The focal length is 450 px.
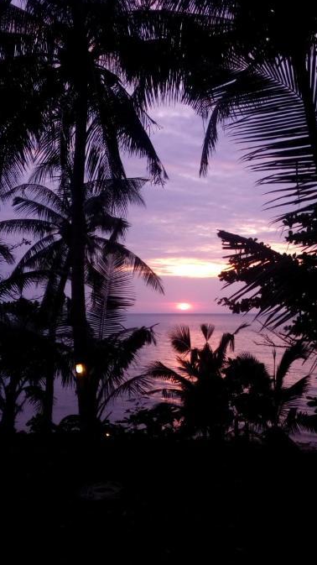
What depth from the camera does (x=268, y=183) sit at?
7.19 ft

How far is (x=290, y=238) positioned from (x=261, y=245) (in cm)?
73

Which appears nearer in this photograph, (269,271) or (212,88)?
(269,271)

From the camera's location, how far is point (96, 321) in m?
10.6

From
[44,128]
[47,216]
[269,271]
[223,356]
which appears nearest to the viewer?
[269,271]

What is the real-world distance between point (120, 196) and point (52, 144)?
10.7 feet

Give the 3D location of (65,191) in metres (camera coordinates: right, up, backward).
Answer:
(-2.70, 2.65, -13.22)

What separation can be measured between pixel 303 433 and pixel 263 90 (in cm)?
2783

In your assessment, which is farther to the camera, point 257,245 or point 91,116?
point 91,116

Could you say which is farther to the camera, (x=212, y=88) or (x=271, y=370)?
(x=271, y=370)

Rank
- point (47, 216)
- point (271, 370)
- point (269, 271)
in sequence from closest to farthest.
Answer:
point (269, 271)
point (47, 216)
point (271, 370)

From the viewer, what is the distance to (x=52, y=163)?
11372 millimetres

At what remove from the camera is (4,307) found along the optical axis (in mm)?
16928

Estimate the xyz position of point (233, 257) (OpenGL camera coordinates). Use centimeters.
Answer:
(44, 15, -263)

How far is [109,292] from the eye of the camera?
1073 cm

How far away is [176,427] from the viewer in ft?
37.8

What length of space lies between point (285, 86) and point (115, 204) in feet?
39.4

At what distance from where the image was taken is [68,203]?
16.5 m

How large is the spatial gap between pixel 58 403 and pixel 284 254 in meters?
46.1

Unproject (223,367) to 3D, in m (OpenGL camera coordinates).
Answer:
(1.83, -2.37, -12.74)

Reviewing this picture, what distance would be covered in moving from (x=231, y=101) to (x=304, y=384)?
1051 cm

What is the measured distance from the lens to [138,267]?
16181 millimetres

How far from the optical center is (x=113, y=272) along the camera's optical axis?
10857mm
